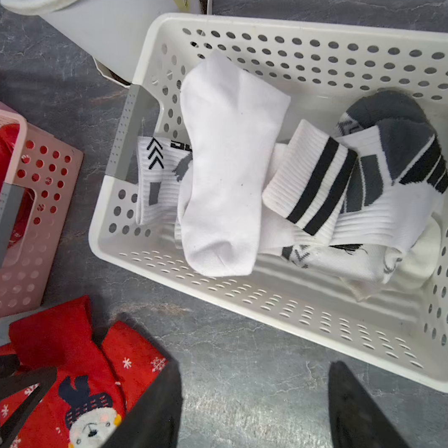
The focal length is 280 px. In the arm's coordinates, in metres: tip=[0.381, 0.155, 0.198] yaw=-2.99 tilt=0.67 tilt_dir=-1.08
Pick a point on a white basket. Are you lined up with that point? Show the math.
White basket: at (327, 323)
Spot straight below the gripper: (291, 324)
Gap right in the image ≈ 0.024 m
Gap up in the image ≈ -0.004 m
Image right, in the arm's axes = (cos(yaw), sin(yaw)) = (cos(-2.99), sin(-2.99)) = (-0.989, -0.151)
Image up, in the arm's axes = (-sin(yaw), cos(yaw)) = (0.151, -0.989)
Move = gap right · image right + gap up · image up = 0.024 · (-0.989, -0.151) + (-0.004) · (0.151, -0.989) = (-0.024, 0.000) m
Target = tip + move = (0.381, 0.155) + (-0.024, 0.000) = (0.357, 0.155) m
Distance to move = √((-0.024)² + 0.000²) = 0.024 m
Lined up (within 0.02 m)? 0.024 ≥ 0.02, so no
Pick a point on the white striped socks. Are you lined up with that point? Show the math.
White striped socks: at (312, 180)
Spot straight below the gripper: (291, 324)
Gap right in the image ≈ 0.016 m
Gap up in the image ≈ 0.096 m
Image right, in the arm's axes = (cos(yaw), sin(yaw)) = (cos(-2.99), sin(-2.99)) = (-0.989, -0.151)
Image up, in the arm's axes = (-sin(yaw), cos(yaw)) = (0.151, -0.989)
Move = gap right · image right + gap up · image up = 0.016 · (-0.989, -0.151) + 0.096 · (0.151, -0.989) = (-0.001, -0.097) m
Target = tip + move = (0.381, 0.155) + (-0.001, -0.097) = (0.380, 0.058) m
Distance to move = √((-0.001)² + (-0.097)²) = 0.097 m
Lined up (within 0.02 m)? 0.097 ≥ 0.02, so no
